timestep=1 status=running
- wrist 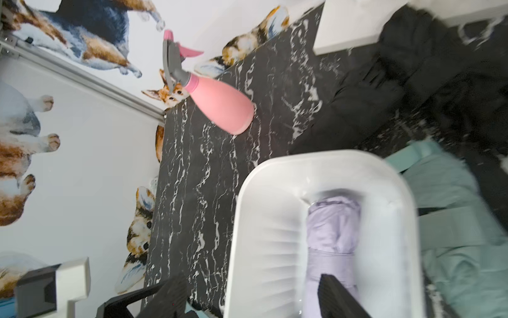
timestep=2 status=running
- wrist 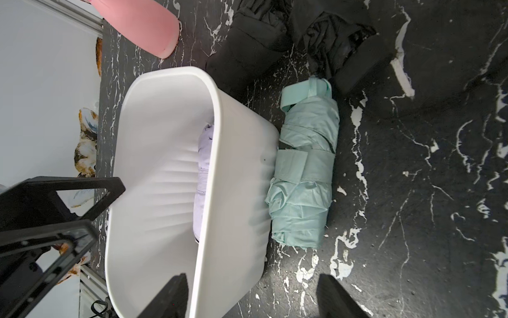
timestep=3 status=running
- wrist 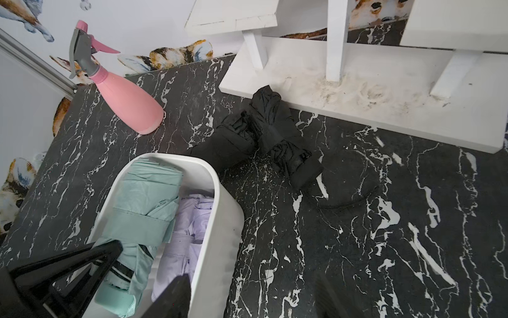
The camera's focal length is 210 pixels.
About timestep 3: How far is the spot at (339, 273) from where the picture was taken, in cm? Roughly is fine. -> 28
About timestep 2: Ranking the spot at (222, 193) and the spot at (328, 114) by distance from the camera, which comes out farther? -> spot at (328, 114)
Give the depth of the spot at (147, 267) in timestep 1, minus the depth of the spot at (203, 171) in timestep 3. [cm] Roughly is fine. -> 30
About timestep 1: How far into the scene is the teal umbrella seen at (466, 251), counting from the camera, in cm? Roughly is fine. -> 17
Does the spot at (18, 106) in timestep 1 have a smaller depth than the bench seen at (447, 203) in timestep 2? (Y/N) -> N
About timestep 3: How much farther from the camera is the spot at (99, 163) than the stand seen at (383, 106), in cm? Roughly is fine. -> 17
